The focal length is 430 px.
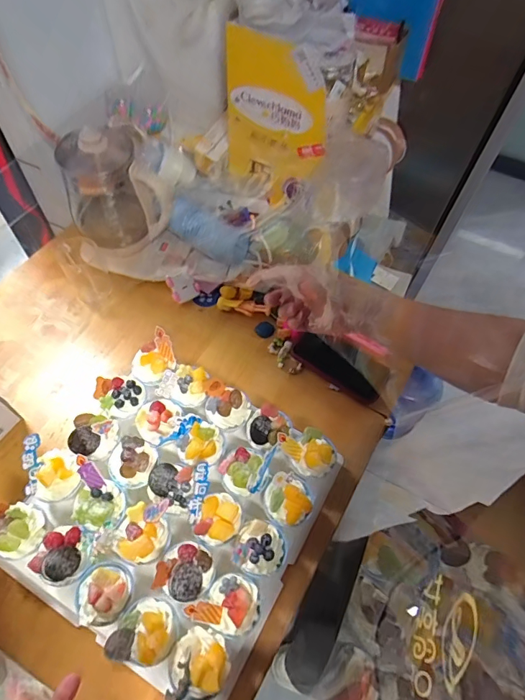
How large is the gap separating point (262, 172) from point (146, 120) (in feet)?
0.847

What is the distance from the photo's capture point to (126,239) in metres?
0.797

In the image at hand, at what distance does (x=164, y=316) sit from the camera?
2.581 ft

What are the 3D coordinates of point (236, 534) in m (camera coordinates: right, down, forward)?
(-0.033, 0.232, 0.531)

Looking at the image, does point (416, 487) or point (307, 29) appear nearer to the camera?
point (307, 29)

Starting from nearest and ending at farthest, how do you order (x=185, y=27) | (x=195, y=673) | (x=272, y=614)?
(x=195, y=673) → (x=272, y=614) → (x=185, y=27)

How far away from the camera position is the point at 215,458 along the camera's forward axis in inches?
23.24

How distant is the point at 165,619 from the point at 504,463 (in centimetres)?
116.8

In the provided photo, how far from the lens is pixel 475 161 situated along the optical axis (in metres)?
1.151

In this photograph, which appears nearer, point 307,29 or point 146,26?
point 307,29

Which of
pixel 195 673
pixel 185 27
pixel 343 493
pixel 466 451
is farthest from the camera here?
pixel 466 451

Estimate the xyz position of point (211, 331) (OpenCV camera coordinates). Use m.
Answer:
(-0.092, -0.034, 0.772)

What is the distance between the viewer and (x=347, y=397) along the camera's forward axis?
28.20 inches

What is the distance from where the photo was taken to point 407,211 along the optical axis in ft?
4.476

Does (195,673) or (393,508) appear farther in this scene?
(393,508)

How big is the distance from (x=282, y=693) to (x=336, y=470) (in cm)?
77.7

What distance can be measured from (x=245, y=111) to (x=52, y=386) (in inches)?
21.77

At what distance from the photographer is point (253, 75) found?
674 millimetres

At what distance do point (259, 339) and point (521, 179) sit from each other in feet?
6.666

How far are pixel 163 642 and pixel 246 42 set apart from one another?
789mm

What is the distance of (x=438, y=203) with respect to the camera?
133.4 cm

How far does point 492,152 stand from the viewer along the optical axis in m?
1.131

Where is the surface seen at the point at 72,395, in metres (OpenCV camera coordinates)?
(-0.316, 0.076, 0.704)
